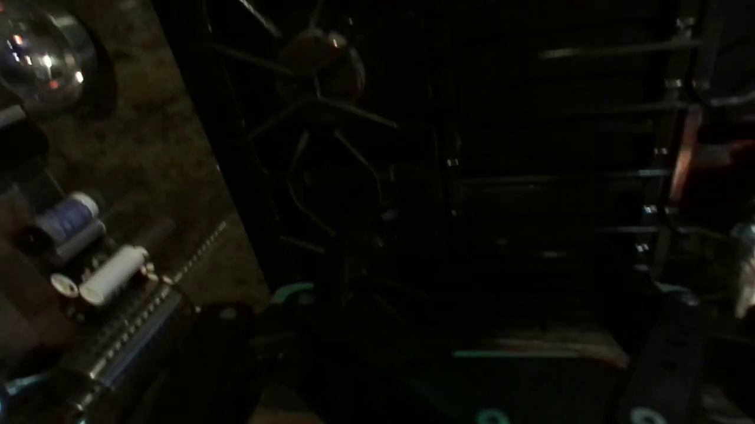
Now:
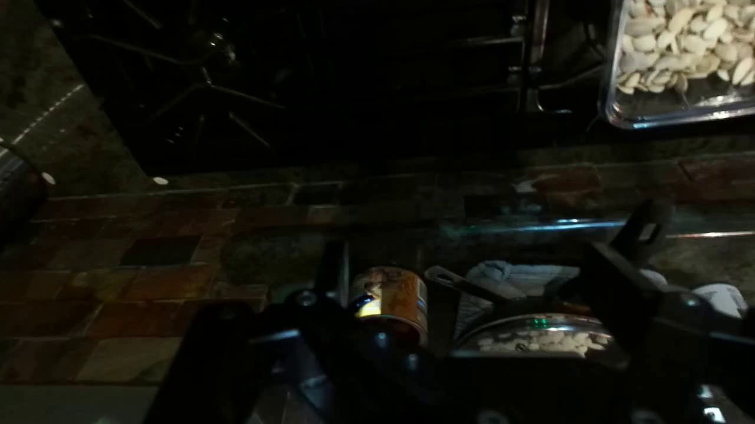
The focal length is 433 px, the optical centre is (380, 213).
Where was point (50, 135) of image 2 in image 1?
[212, 282]
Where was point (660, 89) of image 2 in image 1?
out of view
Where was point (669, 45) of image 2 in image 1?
out of view
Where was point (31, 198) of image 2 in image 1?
[184, 329]
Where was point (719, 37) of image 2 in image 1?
out of view
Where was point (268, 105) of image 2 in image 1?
[408, 288]
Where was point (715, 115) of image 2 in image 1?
out of view
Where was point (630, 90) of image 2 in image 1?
out of view
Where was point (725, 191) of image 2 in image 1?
out of view
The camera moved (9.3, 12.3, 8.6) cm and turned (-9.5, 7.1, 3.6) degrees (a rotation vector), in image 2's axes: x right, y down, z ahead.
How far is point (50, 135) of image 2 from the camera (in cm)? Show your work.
Match in image 1: (212, 282)
Lens distortion: small
Corrected for the turn = (212, 282) rotated by (9.5, -7.1, -3.6) degrees = (153, 224)
Parallax in x = 153 - 50 = 103 px
Pixels from centre = 153 - 380 = -227 px
Depth = (focal length * move right - pixels from centre * move ahead) / parallax = (433 * 9.3 - (-227) * 8.6) / 103 = (4026.9 - (-1952.2)) / 103 = 5979.1 / 103 = 58.0 cm
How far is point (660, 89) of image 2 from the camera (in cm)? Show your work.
Match in image 1: out of view, so can't triangulate
Estimated depth ~ 36.5 cm
